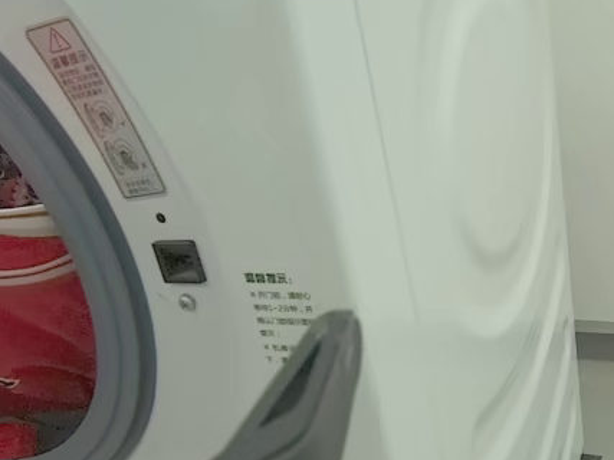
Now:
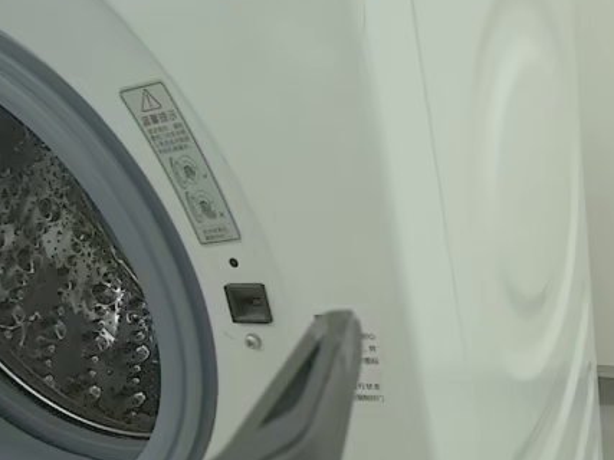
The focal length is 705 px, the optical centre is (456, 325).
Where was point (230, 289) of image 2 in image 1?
[159, 247]
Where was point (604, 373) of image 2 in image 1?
[583, 328]
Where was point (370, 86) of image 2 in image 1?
[290, 19]
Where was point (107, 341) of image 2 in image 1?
hidden
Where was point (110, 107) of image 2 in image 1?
[17, 49]
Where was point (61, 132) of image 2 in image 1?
out of view
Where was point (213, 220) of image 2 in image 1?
[136, 172]
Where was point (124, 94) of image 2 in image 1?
[30, 33]
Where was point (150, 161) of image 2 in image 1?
[65, 108]
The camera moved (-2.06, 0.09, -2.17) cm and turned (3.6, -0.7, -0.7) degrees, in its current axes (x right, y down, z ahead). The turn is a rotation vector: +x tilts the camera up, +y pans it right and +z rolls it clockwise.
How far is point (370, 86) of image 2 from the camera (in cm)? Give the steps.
In image 1: (290, 19)
Lens distortion: small
Corrected for the turn = (290, 19) rotated by (-3.6, 0.7, 0.7) degrees = (306, 69)
Disparity in x = 306 - 370 = -64 px
Pixels from centre = 306 - 456 = -150 px
Depth = (focal length * move right - pixels from centre * move ahead) / disparity = (705 * (-2.06) - (-150) * (-2.17)) / (-64) = (-1452.3 - 325.5) / (-64) = -1777.8 / (-64) = 27.8 cm
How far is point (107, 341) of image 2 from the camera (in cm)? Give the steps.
In image 1: hidden, so can't triangulate
Depth: about 55.6 cm
